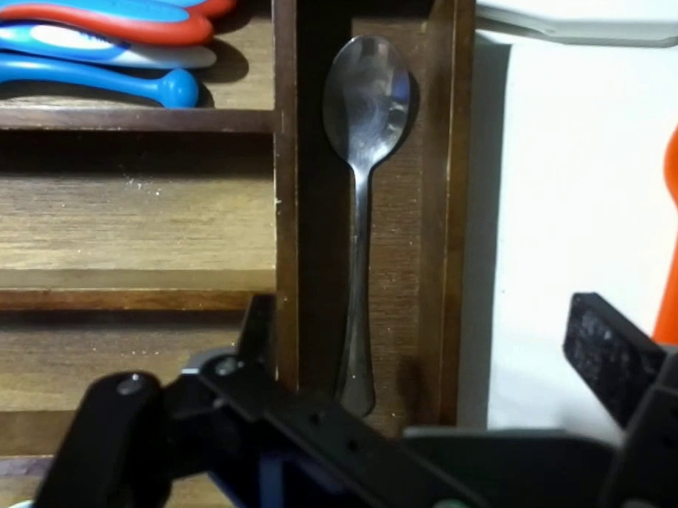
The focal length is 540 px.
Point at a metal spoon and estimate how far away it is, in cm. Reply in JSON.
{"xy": [367, 100], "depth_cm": 24.6}
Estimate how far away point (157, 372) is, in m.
0.264
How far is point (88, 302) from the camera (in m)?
0.216
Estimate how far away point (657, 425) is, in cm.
8.9
